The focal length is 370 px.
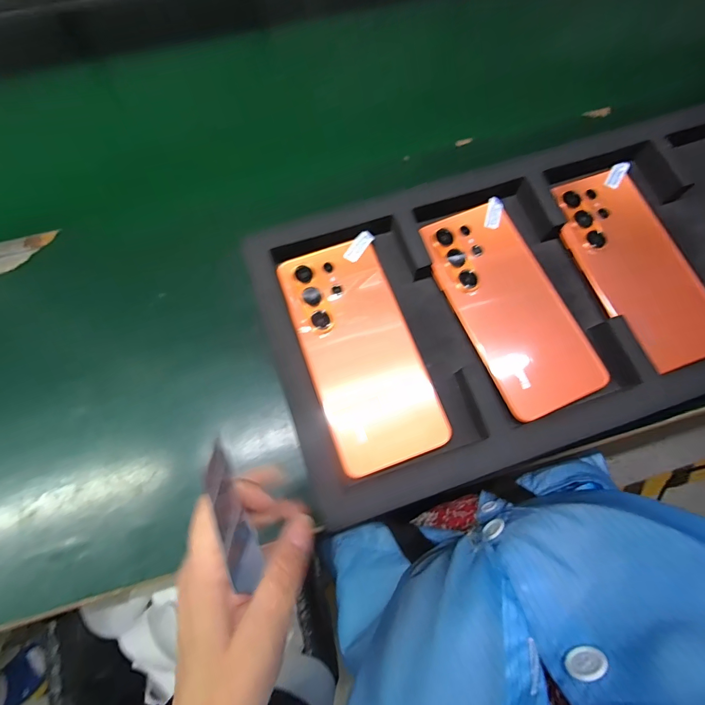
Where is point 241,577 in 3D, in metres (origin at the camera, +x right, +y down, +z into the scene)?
(-0.062, 0.126, 0.209)

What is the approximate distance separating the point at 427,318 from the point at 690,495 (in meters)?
1.196

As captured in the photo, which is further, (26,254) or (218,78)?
(218,78)

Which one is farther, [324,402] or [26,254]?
[26,254]

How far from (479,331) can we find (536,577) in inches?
6.66

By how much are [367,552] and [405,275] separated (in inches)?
13.70

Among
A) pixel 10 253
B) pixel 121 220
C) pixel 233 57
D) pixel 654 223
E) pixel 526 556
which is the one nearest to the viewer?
pixel 526 556

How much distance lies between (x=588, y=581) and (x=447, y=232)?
0.852ft

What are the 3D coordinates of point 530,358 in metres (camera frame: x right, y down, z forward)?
(0.131, 0.004, 0.274)

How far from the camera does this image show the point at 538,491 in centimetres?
43.1

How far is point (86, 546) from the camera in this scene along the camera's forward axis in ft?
1.121

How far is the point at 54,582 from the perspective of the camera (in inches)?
13.17

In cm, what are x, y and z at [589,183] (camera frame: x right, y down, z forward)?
(20.1, -14.4, 31.6)

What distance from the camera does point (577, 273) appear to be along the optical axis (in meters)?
0.300

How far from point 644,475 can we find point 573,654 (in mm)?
1134

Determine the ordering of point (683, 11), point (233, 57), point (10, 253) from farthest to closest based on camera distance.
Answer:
1. point (683, 11)
2. point (233, 57)
3. point (10, 253)

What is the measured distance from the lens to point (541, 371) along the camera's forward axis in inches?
10.67

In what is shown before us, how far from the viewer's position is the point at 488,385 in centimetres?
27.1

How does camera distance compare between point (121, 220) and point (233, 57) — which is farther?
point (233, 57)

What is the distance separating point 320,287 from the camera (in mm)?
286

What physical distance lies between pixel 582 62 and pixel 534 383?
4.281ft

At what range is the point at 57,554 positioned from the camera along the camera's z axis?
0.338 m

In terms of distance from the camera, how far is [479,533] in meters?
0.289
